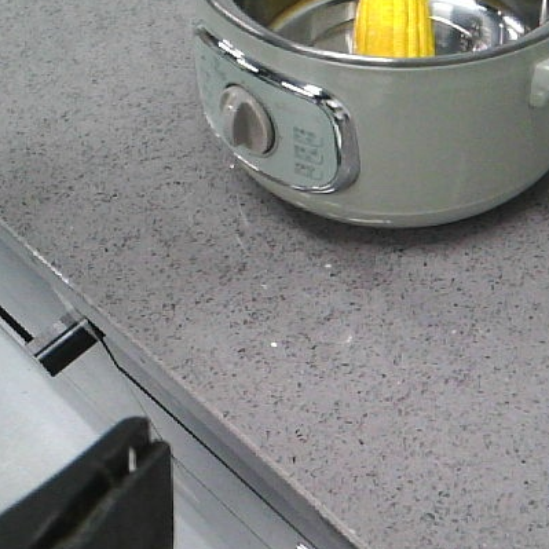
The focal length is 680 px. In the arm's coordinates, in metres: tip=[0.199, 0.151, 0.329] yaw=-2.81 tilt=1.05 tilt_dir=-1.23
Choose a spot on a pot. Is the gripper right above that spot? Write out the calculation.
Pot: at (418, 156)
Where the gripper would land: below the picture
Error right in the picture ~ 0.032 m
Error up in the picture ~ 0.225 m
Picture right, in the arm's axes = (cos(yaw), sin(yaw)) = (cos(-2.81), sin(-2.81)) = (-0.946, -0.326)
Picture up, in the arm's axes = (-sin(yaw), cos(yaw)) = (0.326, -0.946)
Move = error right * picture right + error up * picture up = 0.032 * (-0.946, -0.326) + 0.225 * (0.326, -0.946) = (0.043, -0.223) m
Target = tip + move = (0.199, 0.151) + (0.043, -0.223) = (0.242, -0.072) m
Length of the move = sqrt(0.043**2 + (-0.223)**2) = 0.227 m
Lined up (within 0.02 m)? 0.227 >= 0.02, so no
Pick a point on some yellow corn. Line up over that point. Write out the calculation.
Yellow corn: at (394, 10)
Where the gripper would land: below the picture
Error right in the picture ~ 0.024 m
Error up in the picture ~ 0.334 m
Picture right, in the arm's axes = (cos(yaw), sin(yaw)) = (cos(-2.81), sin(-2.81)) = (-0.946, -0.326)
Picture up, in the arm's axes = (-sin(yaw), cos(yaw)) = (0.326, -0.946)
Move = error right * picture right + error up * picture up = 0.024 * (-0.946, -0.326) + 0.334 * (0.326, -0.946) = (0.086, -0.324) m
Target = tip + move = (0.199, 0.151) + (0.086, -0.324) = (0.285, -0.173) m
Length of the move = sqrt(0.086**2 + (-0.324)**2) = 0.335 m
Lined up before the move (within 0.02 m)? 0.335 >= 0.02, so no
